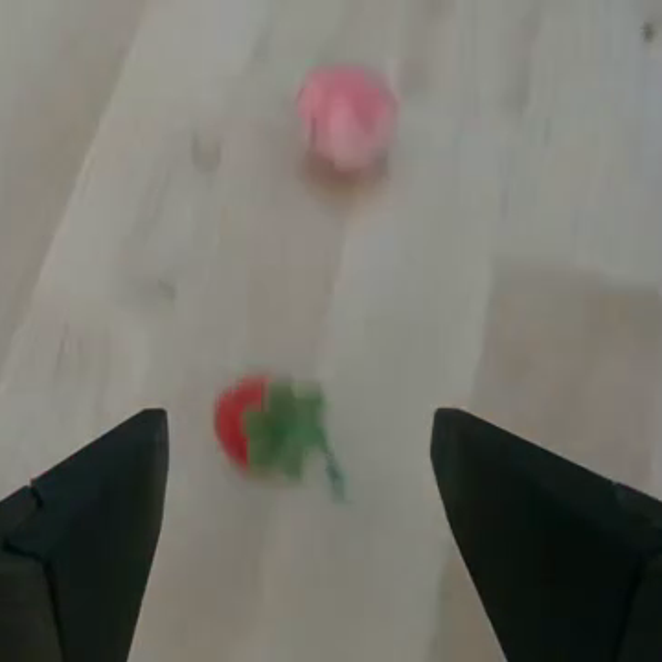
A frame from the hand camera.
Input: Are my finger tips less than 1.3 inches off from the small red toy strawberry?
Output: No.
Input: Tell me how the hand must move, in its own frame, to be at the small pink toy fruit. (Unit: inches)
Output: 0.7 inches to the right; 2.4 inches up; 3.7 inches forward.
